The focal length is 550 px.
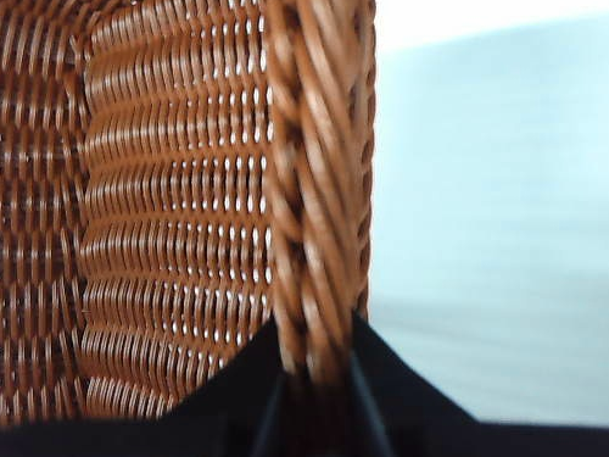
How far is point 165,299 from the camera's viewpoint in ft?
0.697

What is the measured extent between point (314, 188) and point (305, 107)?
15 millimetres

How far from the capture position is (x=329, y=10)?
9.6 centimetres

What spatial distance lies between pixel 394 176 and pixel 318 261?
10.68 inches

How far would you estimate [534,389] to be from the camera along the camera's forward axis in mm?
271

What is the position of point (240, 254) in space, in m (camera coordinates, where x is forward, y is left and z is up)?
(0.190, 0.022, -0.009)

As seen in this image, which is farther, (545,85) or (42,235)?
(545,85)

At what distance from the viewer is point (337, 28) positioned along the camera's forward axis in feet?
0.317

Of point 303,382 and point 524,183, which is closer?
point 303,382

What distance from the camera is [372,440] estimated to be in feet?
0.274

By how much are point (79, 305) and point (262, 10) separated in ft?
0.502

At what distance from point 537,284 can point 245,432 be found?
0.249 metres

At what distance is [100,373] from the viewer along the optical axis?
0.238m

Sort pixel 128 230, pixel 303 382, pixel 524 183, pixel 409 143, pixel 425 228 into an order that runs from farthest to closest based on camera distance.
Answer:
pixel 409 143, pixel 425 228, pixel 524 183, pixel 128 230, pixel 303 382

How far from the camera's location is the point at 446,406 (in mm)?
86

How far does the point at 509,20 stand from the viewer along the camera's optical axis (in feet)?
1.161

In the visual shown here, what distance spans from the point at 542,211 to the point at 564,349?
0.074 metres

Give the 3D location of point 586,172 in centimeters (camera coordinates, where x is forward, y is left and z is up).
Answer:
(29.2, -15.1, 3.0)

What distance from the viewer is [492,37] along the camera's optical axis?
356mm

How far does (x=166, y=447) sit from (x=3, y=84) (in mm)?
231

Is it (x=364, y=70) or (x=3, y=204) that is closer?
(x=364, y=70)

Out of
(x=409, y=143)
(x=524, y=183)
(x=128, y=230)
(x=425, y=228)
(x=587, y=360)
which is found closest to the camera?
(x=128, y=230)

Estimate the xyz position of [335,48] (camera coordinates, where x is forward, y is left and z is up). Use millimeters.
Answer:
(97, -6, 32)
